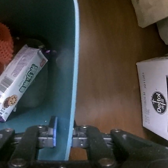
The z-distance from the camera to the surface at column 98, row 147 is 7.0 centimetres.
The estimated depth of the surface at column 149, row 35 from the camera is 35.6 centimetres.
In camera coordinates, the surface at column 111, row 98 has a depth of 34.4 centimetres.
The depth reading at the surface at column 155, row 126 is 31.3 centimetres.
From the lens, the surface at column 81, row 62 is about 32.0 centimetres away.
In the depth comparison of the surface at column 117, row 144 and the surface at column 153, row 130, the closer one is the surface at column 117, row 144.
